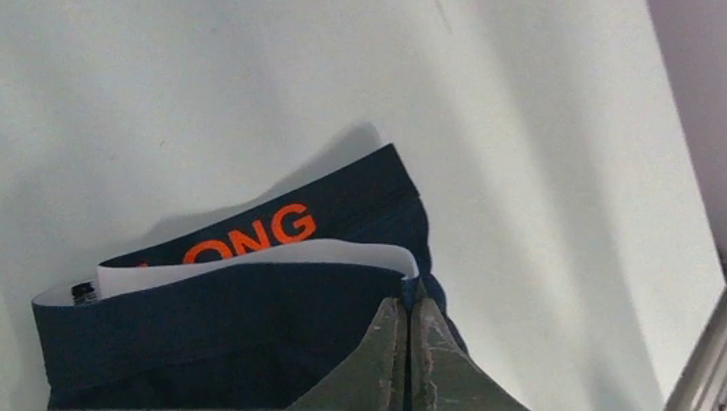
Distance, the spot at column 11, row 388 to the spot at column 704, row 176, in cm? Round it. 64 cm
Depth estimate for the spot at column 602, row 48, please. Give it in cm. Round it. 44 cm
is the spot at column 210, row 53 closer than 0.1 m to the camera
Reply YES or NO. NO
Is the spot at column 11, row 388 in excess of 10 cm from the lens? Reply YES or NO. YES
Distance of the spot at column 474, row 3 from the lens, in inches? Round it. 14 in
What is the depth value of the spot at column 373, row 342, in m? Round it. 0.11 m
